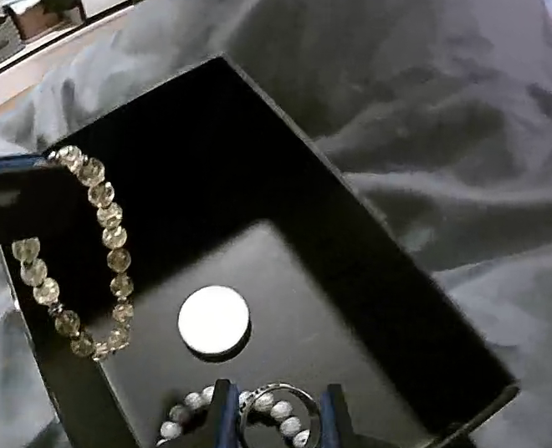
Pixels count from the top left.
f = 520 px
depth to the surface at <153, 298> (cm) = 22.4
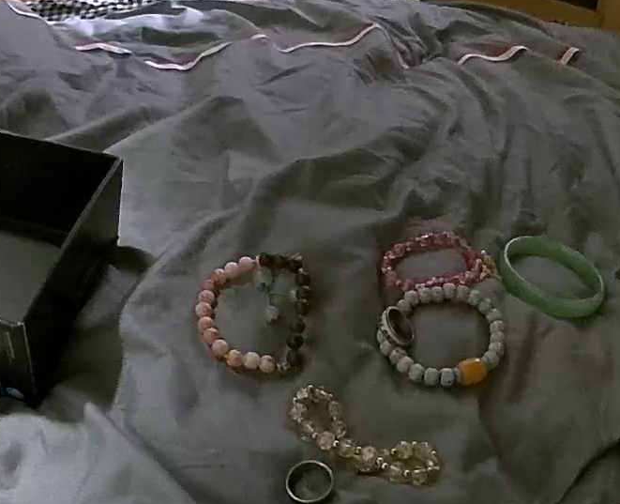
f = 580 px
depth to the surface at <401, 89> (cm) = 48.2
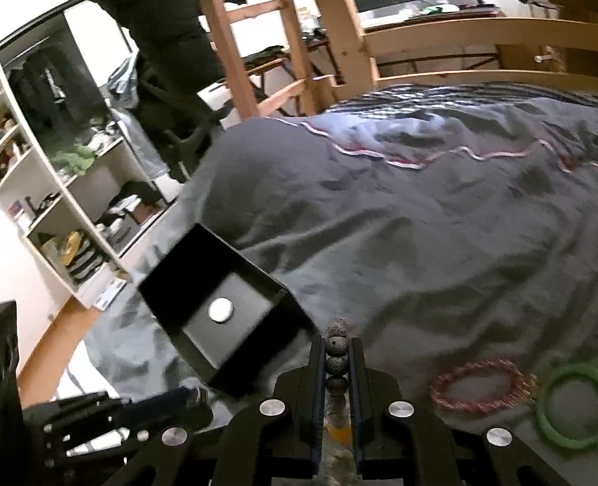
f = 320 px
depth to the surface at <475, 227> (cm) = 27.9
